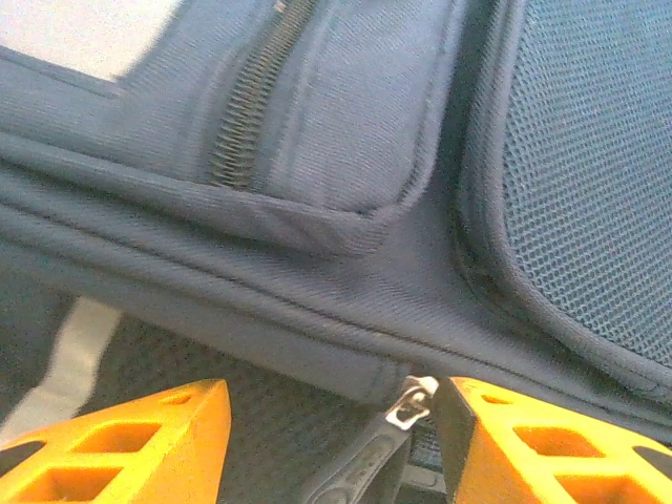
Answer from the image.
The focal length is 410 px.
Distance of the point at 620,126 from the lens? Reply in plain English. The camera sees the point at 620,126 at a depth of 12.4 centimeters.
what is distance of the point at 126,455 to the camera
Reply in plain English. From the lens, the point at 126,455 is about 6.1 centimeters away.
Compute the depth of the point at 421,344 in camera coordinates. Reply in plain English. The point at 421,344 is at a depth of 10.6 centimeters.
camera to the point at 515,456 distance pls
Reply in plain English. The point at 515,456 appears at a camera distance of 6.1 centimeters.
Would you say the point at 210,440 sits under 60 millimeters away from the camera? No
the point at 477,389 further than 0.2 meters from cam No
